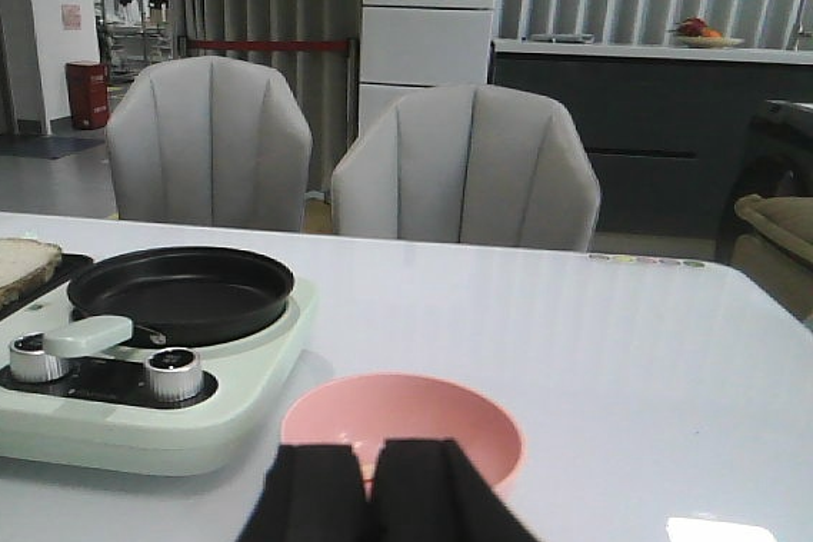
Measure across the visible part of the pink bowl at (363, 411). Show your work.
True size ≈ 13.1 cm
Edges: (283, 423), (520, 434)
Apparent size = √((520 − 283)² + (434 − 423)²) = 237 px
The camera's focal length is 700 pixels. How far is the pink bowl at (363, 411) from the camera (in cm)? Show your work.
Distance from the camera = focal length × true size / apparent size = 700 × 13.1 / 237 = 38.7 cm
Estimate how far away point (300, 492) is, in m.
0.099
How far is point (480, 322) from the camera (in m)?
0.678
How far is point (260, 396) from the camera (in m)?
0.419
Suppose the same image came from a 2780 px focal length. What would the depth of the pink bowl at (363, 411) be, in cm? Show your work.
Distance from the camera = focal length × true size / apparent size = 2780 × 13.1 / 237 = 153.7 cm
